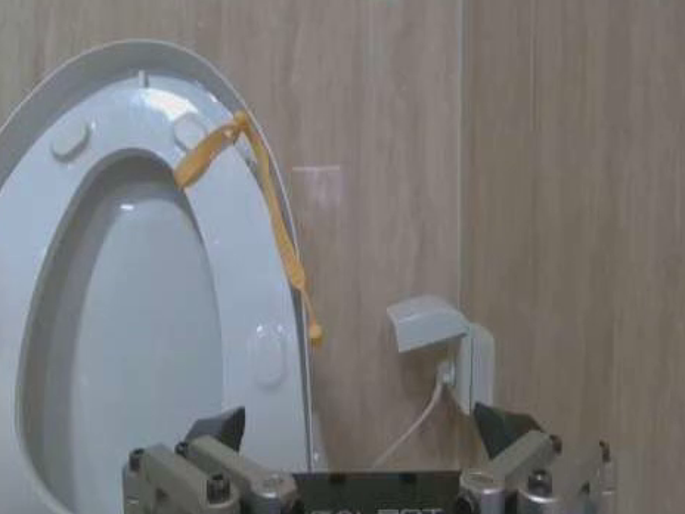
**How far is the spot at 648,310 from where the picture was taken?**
around 41.2 centimetres

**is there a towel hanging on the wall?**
no, there's no towel on the wall.

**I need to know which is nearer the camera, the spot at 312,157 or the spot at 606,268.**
the spot at 606,268

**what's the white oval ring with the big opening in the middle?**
a raised toilet seat

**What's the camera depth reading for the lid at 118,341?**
around 54.1 centimetres

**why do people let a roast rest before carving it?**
resting helps the meat hold on to its juices when it's cut.

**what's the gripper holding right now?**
it isn't holding anything, its jaws are open and empty.

